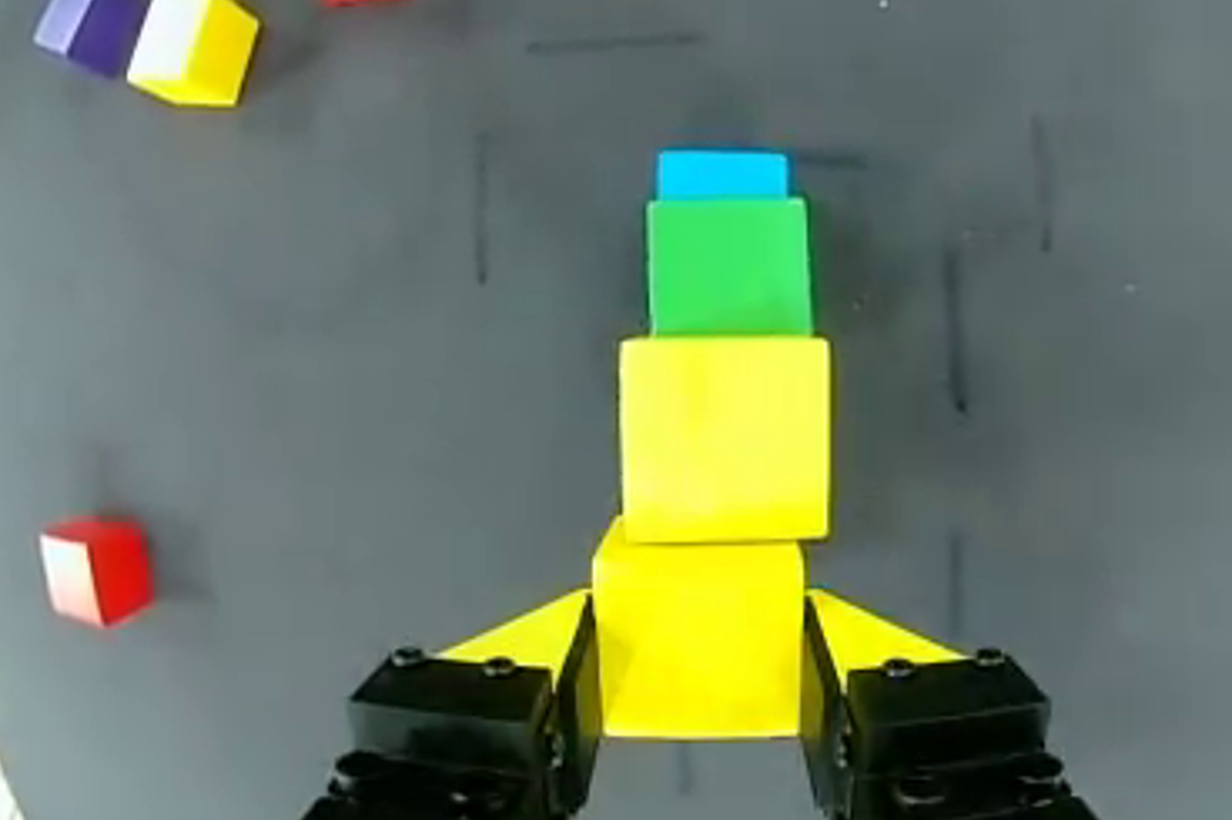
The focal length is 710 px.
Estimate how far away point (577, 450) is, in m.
0.187
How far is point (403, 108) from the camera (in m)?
0.183
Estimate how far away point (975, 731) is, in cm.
6.8
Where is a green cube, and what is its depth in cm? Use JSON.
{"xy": [728, 259], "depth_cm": 13.0}
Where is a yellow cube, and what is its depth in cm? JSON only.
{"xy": [721, 416], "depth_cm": 10.0}
